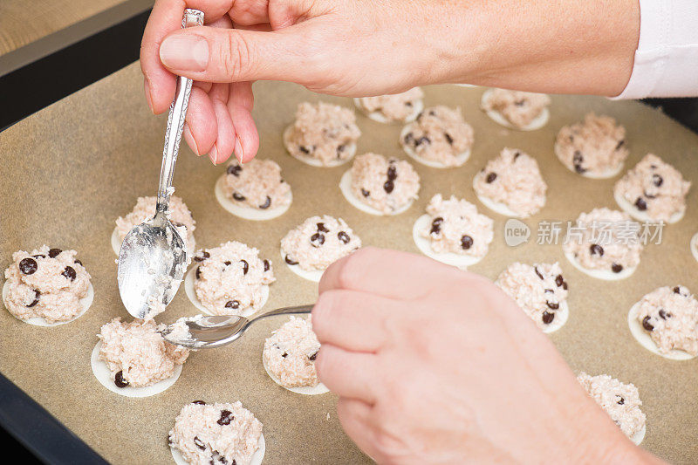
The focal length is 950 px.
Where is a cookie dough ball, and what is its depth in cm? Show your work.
Pixel: (138, 352)
Endpoints: (98, 336), (181, 364)
Span in pixels = √((181 - 98)² + (364 - 336)²) = 88 px
Real span ≈ 3.8 cm
Distance from the camera = focal length × real span / span in pixels = 950 × 3.8 / 88 = 41.0 cm
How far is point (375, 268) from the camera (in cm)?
32.5
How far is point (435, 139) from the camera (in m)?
0.535
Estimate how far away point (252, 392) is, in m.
0.420
